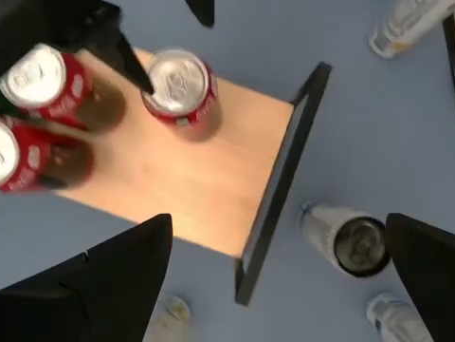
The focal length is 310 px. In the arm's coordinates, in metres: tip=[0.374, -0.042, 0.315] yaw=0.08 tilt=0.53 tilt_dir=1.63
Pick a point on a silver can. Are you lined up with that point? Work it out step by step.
Silver can: pixel (353, 241)
Going straight down, the gripper lands at: (262, 229)
Gap right in the image ≈ 0.080 m
Gap up in the image ≈ -0.010 m
Image right, in the arm's axes = (cos(yaw), sin(yaw)) = (cos(0.08), sin(0.08)) = (0.997, 0.080)
Image up, in the arm's axes = (-sin(yaw), cos(yaw)) = (-0.080, 0.997)
Move = gap right * image right + gap up * image up = 0.080 * (0.997, 0.080) + (-0.010) * (-0.080, 0.997) = (0.081, -0.004) m
New position = tip + move = (0.374, -0.042) + (0.081, -0.004) = (0.455, -0.046) m
Distance to move = sqrt(0.081^2 + (-0.004)^2) = 0.081 m
Lined up (within 0.02 m)? 0.081 >= 0.02, so no
